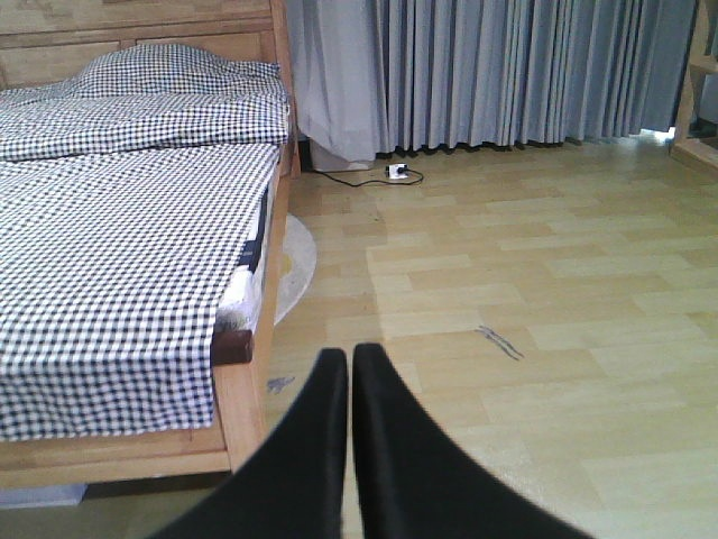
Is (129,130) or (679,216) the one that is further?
(679,216)

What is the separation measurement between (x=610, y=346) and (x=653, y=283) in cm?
42.5

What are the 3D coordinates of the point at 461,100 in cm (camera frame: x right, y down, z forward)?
(62.8, -80.6, 308.0)

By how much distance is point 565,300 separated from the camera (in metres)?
1.819

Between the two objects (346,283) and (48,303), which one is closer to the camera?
(48,303)

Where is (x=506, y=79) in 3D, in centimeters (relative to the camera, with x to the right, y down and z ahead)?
(85.0, -89.7, 300.0)

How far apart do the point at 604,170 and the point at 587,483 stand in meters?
2.037

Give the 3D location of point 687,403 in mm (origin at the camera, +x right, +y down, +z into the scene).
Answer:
(837, 387, 1390)

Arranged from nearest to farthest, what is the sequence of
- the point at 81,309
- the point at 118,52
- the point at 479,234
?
the point at 81,309 < the point at 479,234 < the point at 118,52

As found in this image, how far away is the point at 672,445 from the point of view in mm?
1279

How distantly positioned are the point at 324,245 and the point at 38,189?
41.13 inches

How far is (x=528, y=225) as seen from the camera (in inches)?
91.87

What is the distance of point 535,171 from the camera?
2.885m

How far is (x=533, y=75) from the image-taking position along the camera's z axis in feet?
9.866

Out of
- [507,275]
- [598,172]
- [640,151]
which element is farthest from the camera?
[640,151]

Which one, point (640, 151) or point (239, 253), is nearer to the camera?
point (239, 253)

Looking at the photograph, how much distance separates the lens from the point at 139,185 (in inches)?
60.72

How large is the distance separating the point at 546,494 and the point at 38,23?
2749 mm

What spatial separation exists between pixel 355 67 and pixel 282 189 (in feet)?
3.916

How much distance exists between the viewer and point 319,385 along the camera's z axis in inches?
3.91

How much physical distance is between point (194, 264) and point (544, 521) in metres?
1.109

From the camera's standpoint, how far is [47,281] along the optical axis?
3.534 feet

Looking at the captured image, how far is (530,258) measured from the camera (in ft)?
6.799
